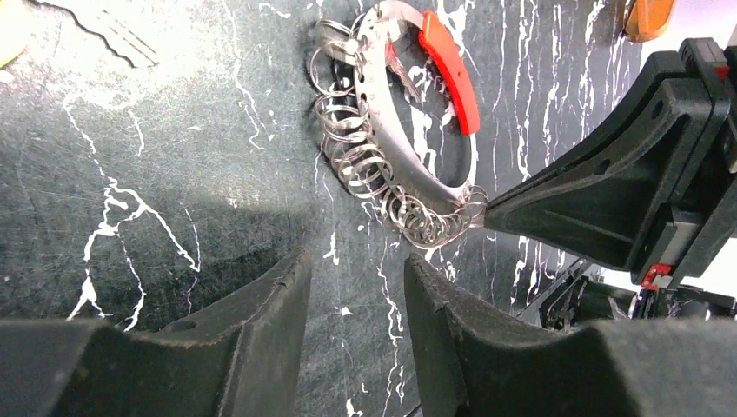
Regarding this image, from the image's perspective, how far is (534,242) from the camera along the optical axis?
35.4 cm

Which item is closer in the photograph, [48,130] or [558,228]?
[48,130]

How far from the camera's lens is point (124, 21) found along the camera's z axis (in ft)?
0.35

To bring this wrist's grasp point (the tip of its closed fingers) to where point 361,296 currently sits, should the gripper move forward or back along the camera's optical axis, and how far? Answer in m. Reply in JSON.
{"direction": "forward", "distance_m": 0.046}

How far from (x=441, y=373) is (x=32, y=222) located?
0.367ft

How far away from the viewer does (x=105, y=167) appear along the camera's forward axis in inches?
4.30

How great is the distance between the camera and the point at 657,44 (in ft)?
1.86

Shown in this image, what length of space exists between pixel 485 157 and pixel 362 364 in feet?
0.53

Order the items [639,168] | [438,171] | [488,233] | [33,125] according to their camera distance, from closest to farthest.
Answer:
[33,125]
[639,168]
[438,171]
[488,233]

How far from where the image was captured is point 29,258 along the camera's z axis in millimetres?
100

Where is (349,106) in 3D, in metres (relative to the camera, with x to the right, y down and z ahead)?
(-0.005, -0.047, 0.167)

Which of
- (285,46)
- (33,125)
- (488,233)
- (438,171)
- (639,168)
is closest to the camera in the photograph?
(33,125)

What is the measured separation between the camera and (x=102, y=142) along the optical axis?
0.11 metres

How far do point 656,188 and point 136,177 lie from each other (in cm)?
20.5

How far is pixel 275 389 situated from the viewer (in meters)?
0.09

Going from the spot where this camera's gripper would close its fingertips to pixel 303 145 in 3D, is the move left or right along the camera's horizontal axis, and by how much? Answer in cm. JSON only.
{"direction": "left", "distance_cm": 2.2}

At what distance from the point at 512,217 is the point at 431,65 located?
0.327 ft

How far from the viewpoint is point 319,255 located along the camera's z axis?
17.2cm

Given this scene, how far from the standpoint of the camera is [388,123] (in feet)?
0.56

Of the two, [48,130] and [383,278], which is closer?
[48,130]

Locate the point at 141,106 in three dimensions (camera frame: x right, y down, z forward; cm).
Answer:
(-6.7, -3.2, 11.3)

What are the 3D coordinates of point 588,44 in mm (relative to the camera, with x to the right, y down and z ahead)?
(232, -171, 379)

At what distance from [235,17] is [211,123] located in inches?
1.48

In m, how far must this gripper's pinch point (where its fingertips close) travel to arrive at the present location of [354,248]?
0.04

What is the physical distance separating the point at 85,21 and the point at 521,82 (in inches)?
10.86

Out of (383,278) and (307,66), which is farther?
(383,278)

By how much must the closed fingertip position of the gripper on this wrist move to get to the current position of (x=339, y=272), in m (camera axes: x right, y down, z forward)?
(-0.008, 0.011, 0.033)
